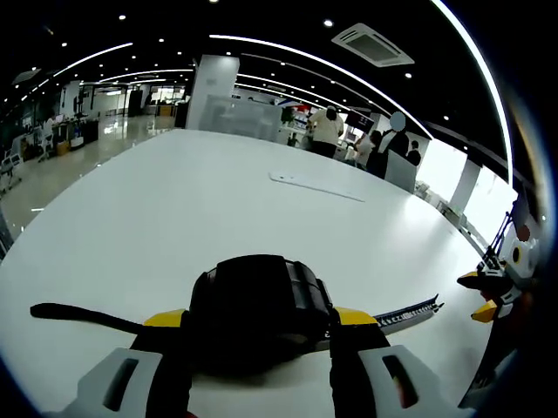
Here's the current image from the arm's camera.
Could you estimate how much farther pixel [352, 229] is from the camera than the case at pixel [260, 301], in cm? 25.9 cm.
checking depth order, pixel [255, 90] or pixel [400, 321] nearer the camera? Pixel [400, 321].
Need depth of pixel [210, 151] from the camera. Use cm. 52.5 cm.
